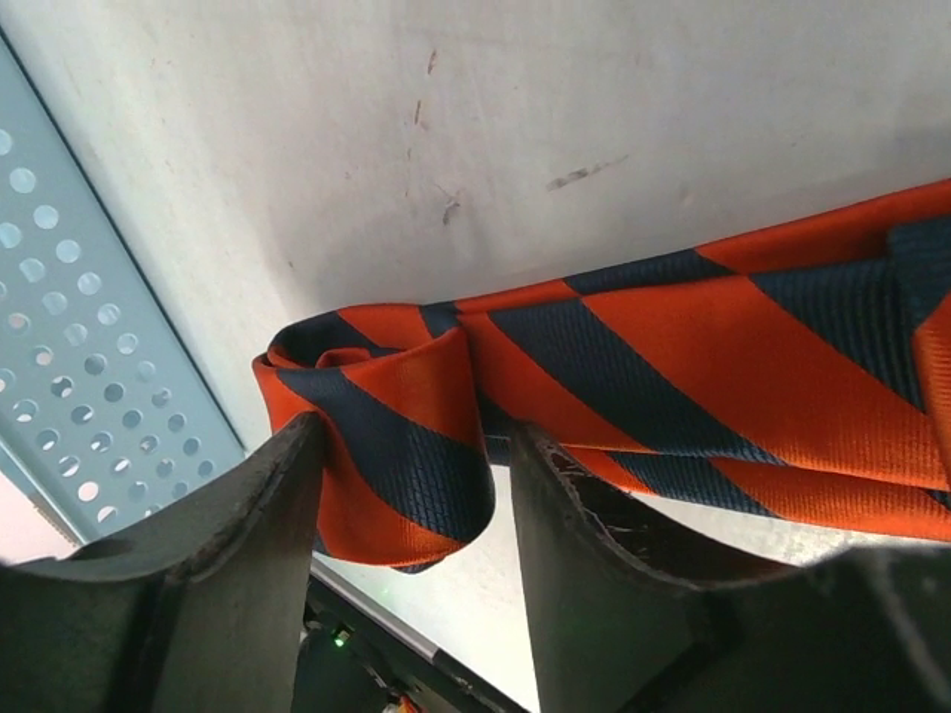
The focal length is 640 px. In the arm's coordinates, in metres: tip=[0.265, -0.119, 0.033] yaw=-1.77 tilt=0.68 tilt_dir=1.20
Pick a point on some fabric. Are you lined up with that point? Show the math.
Fabric: at (791, 372)
Spot straight below the gripper: (415, 433)
Error right in the picture ~ 0.062 m
Error up in the picture ~ 0.050 m
Picture right, in the arm's axes = (cos(yaw), sin(yaw)) = (cos(-1.77), sin(-1.77)) = (-0.198, -0.980)
Picture up, in the arm's axes = (-sin(yaw), cos(yaw)) = (0.980, -0.198)
Move = error right * picture right + error up * picture up = 0.062 * (-0.198, -0.980) + 0.050 * (0.980, -0.198) = (0.037, -0.071) m
Target = tip + move = (0.265, -0.119) + (0.037, -0.071) = (0.302, -0.190) m
Length of the move = sqrt(0.037**2 + (-0.071)**2) = 0.080 m
Lined up (within 0.02 m)? 0.080 >= 0.02, so no
